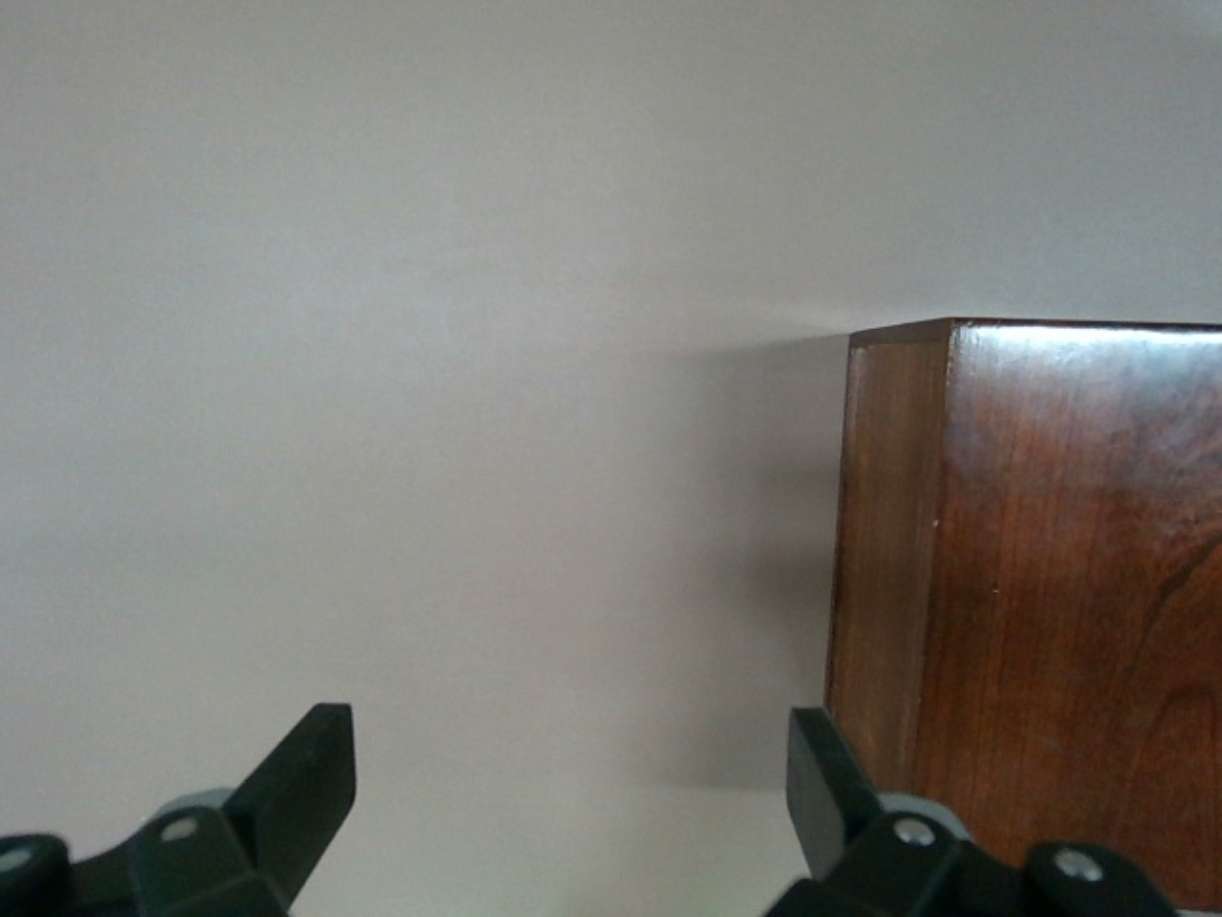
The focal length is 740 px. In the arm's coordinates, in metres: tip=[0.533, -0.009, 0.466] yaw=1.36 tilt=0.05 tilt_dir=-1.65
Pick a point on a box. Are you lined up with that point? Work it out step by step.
Box: at (1032, 612)
Spot straight below the gripper: (634, 486)
Error right in the image: about 0.232 m
Error up in the image: about -0.050 m
Image right, in the arm's axes = (cos(yaw), sin(yaw)) = (cos(1.36), sin(1.36)) = (0.209, 0.978)
Image up, in the arm's axes = (-sin(yaw), cos(yaw)) = (-0.978, 0.209)
Move = error right * image right + error up * image up = 0.232 * (0.209, 0.978) + (-0.050) * (-0.978, 0.209) = (0.097, 0.216) m
Goal = tip + move = (0.533, -0.009) + (0.097, 0.216) = (0.630, 0.207) m
Distance to move = sqrt(0.097^2 + 0.216^2) = 0.237 m
Lined up (within 0.02 m)? 0.237 >= 0.02, so no
